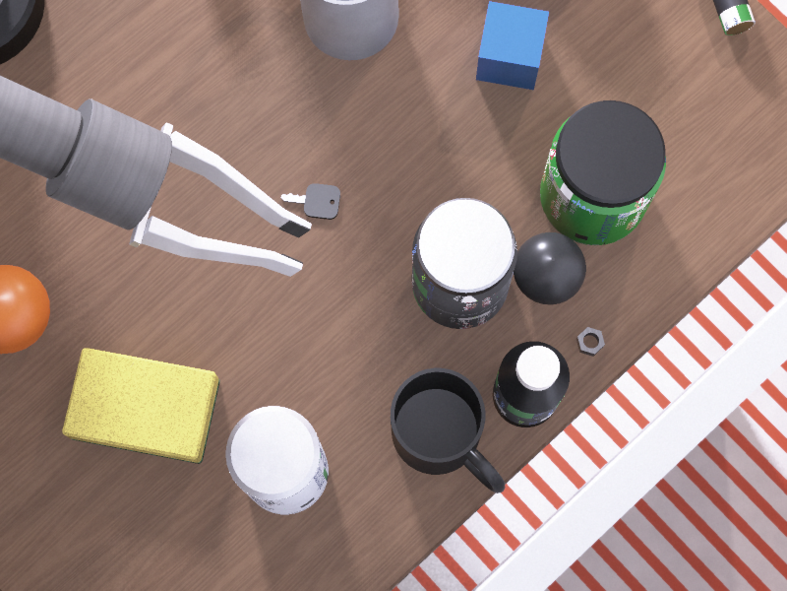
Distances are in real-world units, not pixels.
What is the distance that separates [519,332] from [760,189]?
0.230 m

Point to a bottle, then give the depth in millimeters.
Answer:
[530, 383], 1040 millimeters

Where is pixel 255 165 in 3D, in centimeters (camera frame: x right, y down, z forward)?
(-11.3, -10.6, 120.5)

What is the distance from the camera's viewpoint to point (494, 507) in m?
2.060

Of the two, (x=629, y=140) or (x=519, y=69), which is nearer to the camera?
(x=629, y=140)

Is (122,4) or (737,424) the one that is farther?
(737,424)

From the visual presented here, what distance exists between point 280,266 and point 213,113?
0.672 feet

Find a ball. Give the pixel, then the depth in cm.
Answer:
(550,268), 112.5 cm

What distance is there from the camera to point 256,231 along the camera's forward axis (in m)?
1.192

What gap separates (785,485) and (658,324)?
98.4 centimetres

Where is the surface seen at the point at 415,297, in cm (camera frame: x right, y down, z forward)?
(1.8, 0.2, 116.7)

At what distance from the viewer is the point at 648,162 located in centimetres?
108.6

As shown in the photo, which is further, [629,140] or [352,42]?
[352,42]

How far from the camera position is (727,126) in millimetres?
1209

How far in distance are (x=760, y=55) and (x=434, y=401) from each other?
1.304ft

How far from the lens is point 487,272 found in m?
1.061

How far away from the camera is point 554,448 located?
2.078 meters

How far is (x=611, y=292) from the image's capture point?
46.38 inches

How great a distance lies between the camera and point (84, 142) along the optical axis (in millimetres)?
977
